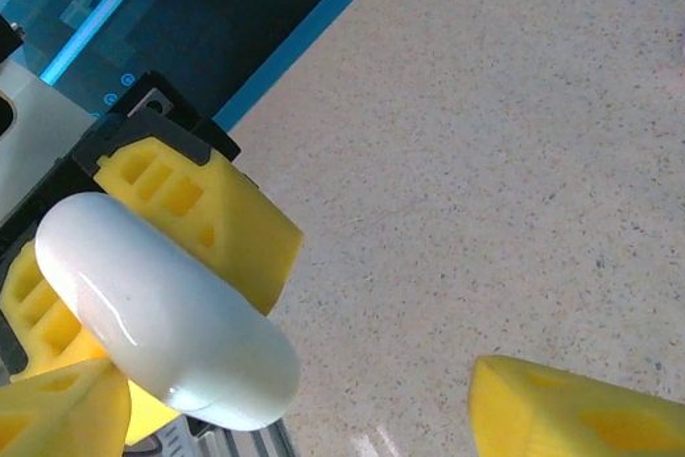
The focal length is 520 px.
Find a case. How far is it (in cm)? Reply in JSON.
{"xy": [164, 311], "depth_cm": 8.3}
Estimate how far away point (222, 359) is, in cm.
8.4
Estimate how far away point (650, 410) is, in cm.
6.8
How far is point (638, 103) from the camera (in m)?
0.390
